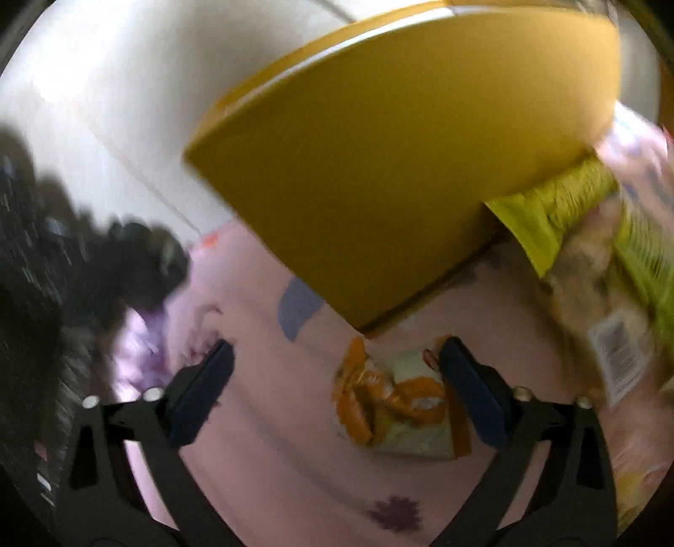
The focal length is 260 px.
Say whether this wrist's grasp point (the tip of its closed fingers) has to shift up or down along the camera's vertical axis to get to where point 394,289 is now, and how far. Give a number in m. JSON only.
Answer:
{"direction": "up", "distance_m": 0.026}

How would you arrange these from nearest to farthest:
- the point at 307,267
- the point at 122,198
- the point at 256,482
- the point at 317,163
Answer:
the point at 317,163, the point at 307,267, the point at 256,482, the point at 122,198

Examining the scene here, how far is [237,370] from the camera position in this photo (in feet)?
0.54

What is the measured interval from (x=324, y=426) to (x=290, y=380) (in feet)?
0.12

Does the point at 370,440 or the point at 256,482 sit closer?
the point at 370,440

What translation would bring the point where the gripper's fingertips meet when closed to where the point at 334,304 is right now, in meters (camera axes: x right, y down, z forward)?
(0.000, -0.021, -0.029)

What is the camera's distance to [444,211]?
8.4cm

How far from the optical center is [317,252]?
0.252 feet

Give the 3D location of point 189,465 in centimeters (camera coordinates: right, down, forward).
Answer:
(-11.3, 15.2, 13.1)

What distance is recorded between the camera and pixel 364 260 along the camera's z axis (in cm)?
8.7

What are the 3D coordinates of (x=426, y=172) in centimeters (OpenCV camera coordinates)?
(2.7, -2.8, 6.9)

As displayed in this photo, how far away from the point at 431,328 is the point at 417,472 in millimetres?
74

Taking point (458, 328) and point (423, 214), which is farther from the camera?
point (458, 328)

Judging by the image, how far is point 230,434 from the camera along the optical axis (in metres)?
0.14

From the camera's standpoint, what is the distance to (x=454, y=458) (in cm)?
8.4

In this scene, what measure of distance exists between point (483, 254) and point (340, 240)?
0.10 metres

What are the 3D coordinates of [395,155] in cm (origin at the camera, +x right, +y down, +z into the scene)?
(1.5, -3.0, 6.2)

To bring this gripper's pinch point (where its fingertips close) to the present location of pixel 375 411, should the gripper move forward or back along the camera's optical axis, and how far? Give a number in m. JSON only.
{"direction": "back", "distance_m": 0.041}

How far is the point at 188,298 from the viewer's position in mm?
242

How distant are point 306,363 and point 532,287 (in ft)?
0.44

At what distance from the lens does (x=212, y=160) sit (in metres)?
0.05

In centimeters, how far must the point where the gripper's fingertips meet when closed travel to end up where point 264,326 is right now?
6.7

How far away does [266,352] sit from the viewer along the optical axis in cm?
16.1

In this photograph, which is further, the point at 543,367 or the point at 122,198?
the point at 122,198

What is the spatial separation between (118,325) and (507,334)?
44.0 cm

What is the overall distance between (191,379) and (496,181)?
133 millimetres

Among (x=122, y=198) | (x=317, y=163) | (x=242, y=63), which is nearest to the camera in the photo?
(x=317, y=163)
